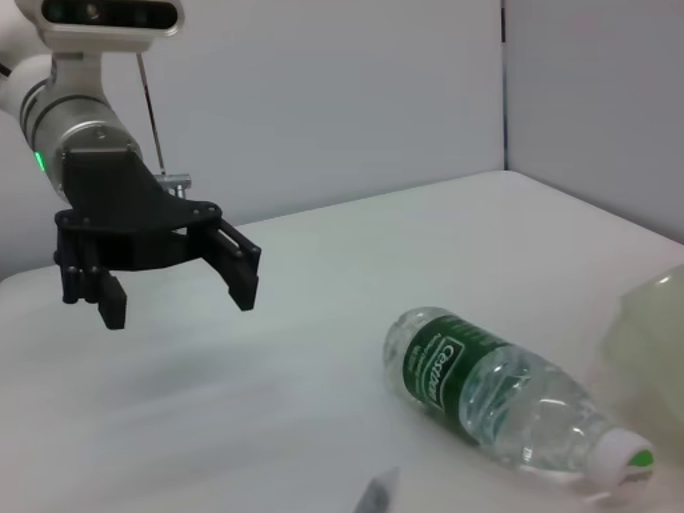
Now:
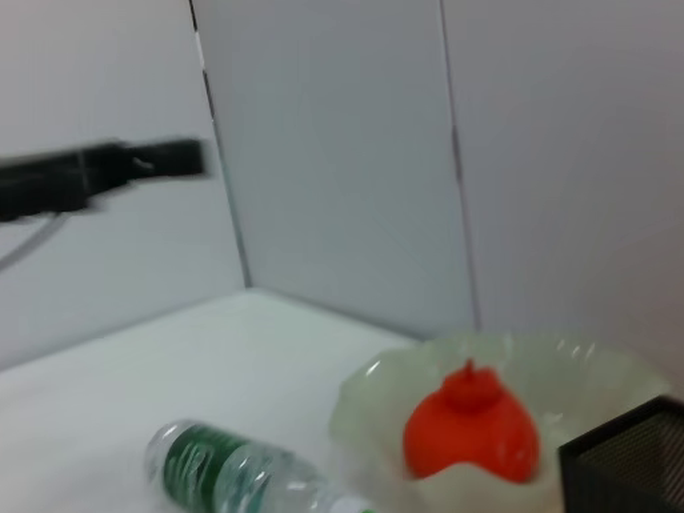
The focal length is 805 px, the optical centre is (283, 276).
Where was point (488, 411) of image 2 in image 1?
out of view
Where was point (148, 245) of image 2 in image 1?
[406, 113]
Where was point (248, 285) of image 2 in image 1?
[506, 168]
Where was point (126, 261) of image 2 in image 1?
[380, 128]
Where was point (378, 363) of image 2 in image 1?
[668, 277]
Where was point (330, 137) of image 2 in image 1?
[647, 0]
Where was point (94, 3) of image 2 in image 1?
out of view
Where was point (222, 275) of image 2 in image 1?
[481, 153]
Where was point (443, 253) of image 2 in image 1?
out of view
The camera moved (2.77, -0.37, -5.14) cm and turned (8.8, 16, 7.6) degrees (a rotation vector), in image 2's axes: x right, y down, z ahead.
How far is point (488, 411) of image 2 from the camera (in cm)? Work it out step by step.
Same point in image 1: out of view, so can't triangulate
Estimated depth: about 53.2 cm
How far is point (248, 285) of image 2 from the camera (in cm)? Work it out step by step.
Same point in image 1: (506, 168)
Lens distortion: small
Without the rotation = (506, 168) rotated by (-8.8, -16, -7.6) degrees = (268, 282)
Shift in x = 268 - 248 = 20 px
Pixels from centre = 268 - 283 = -15 px
Depth = (focal length * move right - pixels from centre * move ahead) / shift = (805 * 2.77 - (-15) * (-5.14)) / 20 = (2229.85 - 77.1) / 20 = 2152.75 / 20 = 107.6 cm
